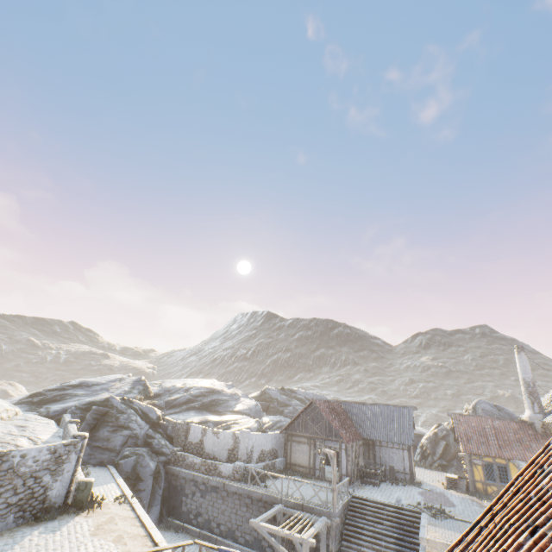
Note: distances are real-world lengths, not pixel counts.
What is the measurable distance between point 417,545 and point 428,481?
11.0 m

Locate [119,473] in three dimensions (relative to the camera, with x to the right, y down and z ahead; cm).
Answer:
(-1142, 1444, 2014)

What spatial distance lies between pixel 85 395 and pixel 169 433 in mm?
10261

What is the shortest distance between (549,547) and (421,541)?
554 inches

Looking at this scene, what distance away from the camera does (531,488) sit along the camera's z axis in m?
5.38

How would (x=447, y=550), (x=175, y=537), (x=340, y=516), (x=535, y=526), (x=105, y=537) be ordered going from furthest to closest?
(x=175, y=537) > (x=340, y=516) > (x=105, y=537) > (x=447, y=550) > (x=535, y=526)

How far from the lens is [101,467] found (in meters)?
20.3

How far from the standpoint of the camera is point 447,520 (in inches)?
651

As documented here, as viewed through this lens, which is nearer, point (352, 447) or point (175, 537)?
point (175, 537)

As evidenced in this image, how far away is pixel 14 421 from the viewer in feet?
66.5

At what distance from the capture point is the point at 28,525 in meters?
11.8

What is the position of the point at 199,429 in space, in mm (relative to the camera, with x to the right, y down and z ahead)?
(-6555, 13222, 23703)

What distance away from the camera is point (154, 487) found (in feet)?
68.2

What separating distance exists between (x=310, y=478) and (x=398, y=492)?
21.8ft

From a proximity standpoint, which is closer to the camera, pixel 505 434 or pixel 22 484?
pixel 22 484

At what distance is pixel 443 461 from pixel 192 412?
1119 inches

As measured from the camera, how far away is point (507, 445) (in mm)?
22656

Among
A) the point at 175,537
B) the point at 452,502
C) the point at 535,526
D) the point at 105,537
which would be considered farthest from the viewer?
the point at 452,502

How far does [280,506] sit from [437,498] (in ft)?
41.1

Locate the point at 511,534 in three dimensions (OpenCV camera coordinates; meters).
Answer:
(4.16, 4.58, 4.89)

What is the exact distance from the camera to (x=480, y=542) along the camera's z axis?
5293 millimetres

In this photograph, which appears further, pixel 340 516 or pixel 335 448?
pixel 335 448

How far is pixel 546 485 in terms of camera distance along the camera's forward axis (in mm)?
5188
